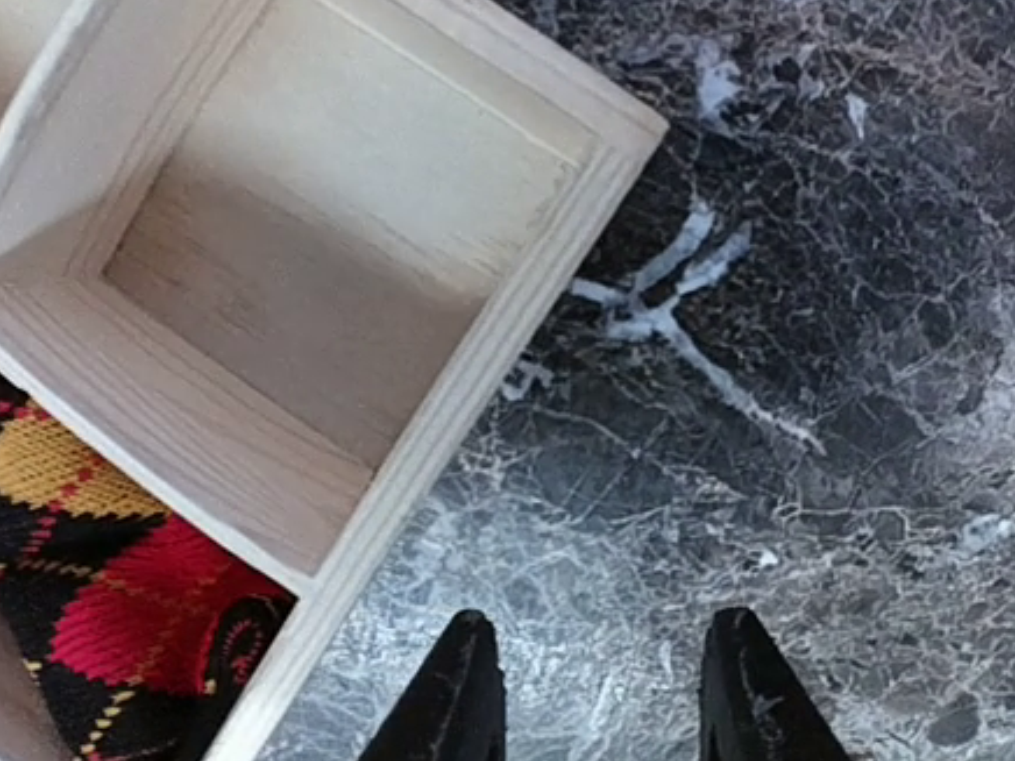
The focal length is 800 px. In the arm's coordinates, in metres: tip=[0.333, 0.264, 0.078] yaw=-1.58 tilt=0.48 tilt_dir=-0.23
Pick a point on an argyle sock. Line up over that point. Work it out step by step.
Argyle sock: at (96, 627)
Where the gripper would land: (567, 537)
Offset right in the picture ≈ -0.081 m
Offset up in the picture ≈ -0.004 m
Picture right, in the arm's axes = (cos(yaw), sin(yaw)) = (cos(-1.58), sin(-1.58)) = (-0.009, -1.000)
Picture up, in the arm's axes = (-sin(yaw), cos(yaw)) = (1.000, -0.009)
Move = offset right · picture right + offset up · picture up = -0.081 · (-0.009, -1.000) + (-0.004) · (1.000, -0.009) = (-0.003, 0.081) m
Goal = tip + move = (0.333, 0.264) + (-0.003, 0.081) = (0.330, 0.345) m
Length of the move = √((-0.003)² + 0.081²) = 0.081 m
Lined up already (within 0.02 m)? 0.081 ≥ 0.02, so no
